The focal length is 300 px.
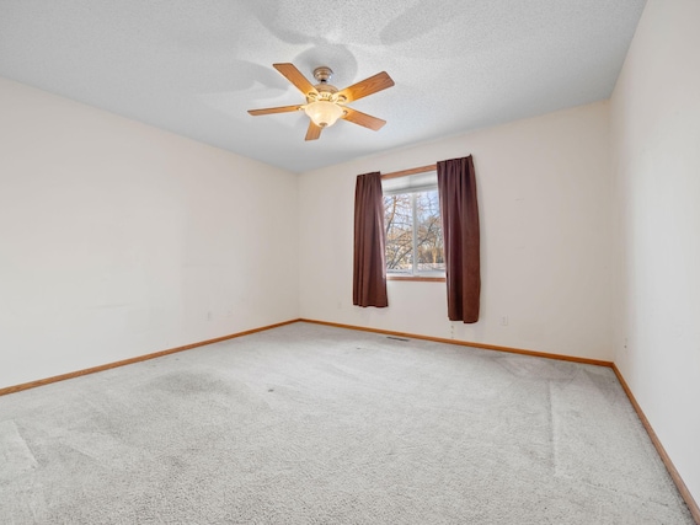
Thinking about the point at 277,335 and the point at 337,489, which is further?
the point at 277,335

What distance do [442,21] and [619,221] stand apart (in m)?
2.20

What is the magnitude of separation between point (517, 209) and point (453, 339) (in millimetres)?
1691

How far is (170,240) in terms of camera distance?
3.50 metres

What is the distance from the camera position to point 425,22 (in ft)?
6.33

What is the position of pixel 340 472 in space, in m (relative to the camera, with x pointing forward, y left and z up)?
(1.48, 0.05, -1.03)

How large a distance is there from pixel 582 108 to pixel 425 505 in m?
3.72

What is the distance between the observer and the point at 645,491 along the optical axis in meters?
1.40

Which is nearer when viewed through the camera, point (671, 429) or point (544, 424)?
point (671, 429)

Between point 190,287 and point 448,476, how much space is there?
3.41 meters

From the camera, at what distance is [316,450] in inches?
64.9

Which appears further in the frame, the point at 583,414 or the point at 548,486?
the point at 583,414

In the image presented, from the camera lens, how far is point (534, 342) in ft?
11.0

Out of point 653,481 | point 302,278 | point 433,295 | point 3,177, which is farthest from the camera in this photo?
point 302,278

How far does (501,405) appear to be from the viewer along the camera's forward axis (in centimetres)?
220

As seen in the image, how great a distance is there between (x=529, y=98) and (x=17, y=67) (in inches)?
170

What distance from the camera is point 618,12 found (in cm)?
192

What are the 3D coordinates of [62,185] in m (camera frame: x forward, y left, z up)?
(2.66, 2.65, 0.71)

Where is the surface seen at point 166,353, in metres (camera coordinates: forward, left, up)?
(3.38, 2.11, -1.04)

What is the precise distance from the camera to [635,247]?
222cm

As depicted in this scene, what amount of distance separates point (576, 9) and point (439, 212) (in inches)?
92.8

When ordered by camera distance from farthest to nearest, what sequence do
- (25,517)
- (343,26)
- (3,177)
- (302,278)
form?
(302,278) > (3,177) > (343,26) > (25,517)

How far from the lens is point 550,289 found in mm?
3286
